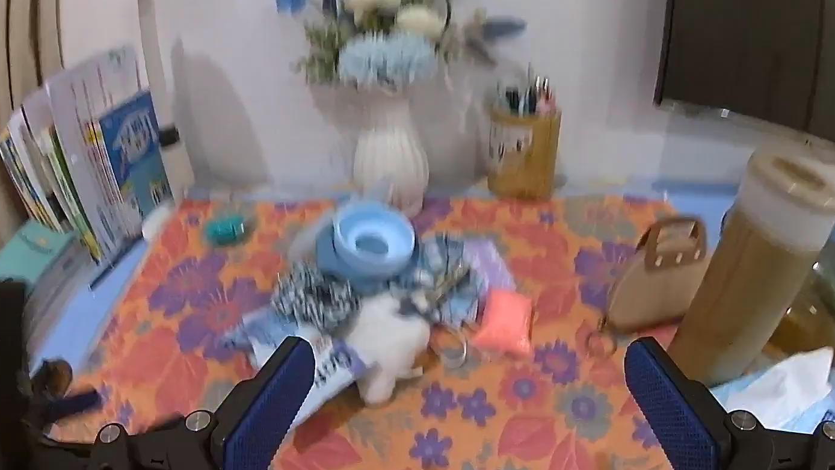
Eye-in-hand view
Using a heat-style depth colormap where near is light and far is dark, would the white vase or the white plush toy be the lighter patch? Answer the white vase or the white plush toy.
the white plush toy
If the white vase is ranked as less distant from the camera than the white plush toy, is that ranking correct or wrong?
wrong
